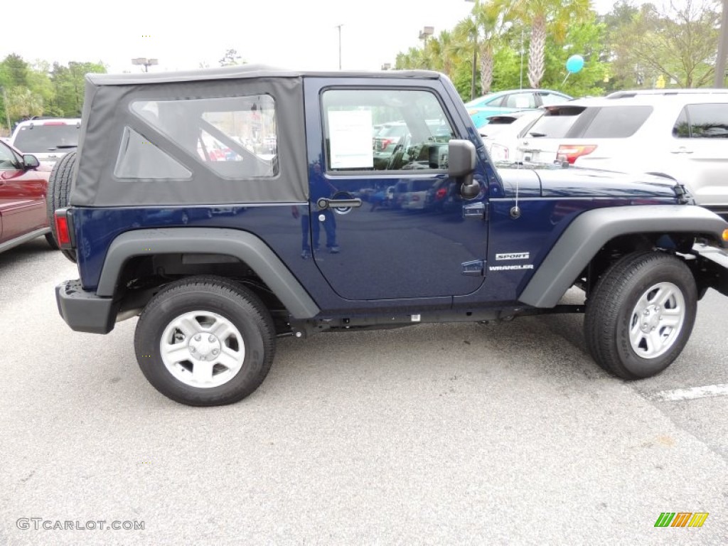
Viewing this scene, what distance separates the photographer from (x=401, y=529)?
7.50ft

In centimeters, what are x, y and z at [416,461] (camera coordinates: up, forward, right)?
(-95, 275, 27)

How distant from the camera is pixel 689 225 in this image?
3.33m

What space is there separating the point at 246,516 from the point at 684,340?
288 centimetres

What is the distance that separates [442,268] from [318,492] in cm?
146

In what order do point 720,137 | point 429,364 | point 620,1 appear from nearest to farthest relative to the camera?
1. point 429,364
2. point 720,137
3. point 620,1

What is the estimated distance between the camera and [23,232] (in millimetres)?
6691

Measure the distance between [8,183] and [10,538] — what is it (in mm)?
5279

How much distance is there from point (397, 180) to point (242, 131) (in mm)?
914

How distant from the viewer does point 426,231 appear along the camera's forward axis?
3195mm

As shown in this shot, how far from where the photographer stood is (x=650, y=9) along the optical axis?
72.8 ft

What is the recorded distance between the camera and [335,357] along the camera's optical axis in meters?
4.02

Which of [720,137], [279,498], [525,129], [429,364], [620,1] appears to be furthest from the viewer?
[620,1]

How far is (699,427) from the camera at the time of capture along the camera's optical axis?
2.98 m

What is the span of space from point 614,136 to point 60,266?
685 centimetres

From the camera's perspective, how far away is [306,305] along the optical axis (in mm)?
3209

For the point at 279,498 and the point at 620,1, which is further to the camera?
the point at 620,1

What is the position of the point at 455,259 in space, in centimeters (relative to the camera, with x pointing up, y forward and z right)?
(8, 328, 55)

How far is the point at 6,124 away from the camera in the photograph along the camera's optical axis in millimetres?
63469

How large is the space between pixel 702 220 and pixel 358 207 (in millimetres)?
2113

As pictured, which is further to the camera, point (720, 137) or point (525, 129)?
point (525, 129)

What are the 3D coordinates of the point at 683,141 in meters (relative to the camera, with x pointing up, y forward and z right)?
(1.47, 6.10, 3.58)

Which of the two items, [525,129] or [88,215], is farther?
[525,129]
